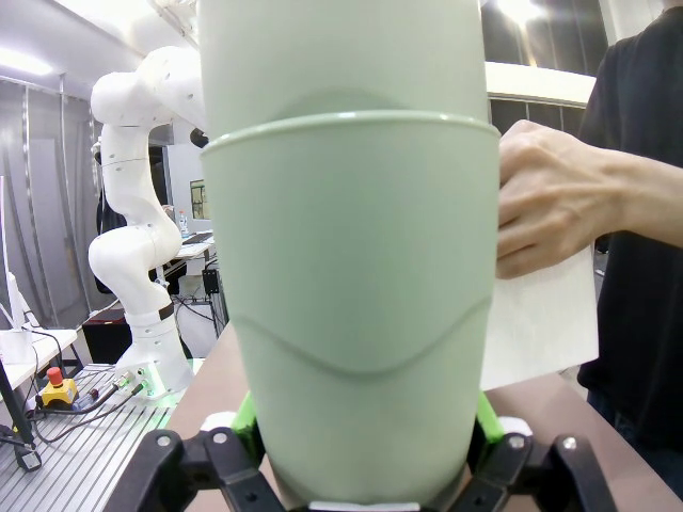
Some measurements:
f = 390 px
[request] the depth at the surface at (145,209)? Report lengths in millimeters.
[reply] 889 millimeters.
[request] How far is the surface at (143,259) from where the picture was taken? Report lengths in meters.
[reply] 0.878 meters.
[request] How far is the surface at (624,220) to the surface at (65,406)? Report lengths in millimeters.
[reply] 1049 millimeters.
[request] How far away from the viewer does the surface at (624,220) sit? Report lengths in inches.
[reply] 8.3 inches.
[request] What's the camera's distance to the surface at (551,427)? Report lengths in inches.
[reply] 14.5 inches.
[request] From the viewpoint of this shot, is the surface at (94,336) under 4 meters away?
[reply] Yes.
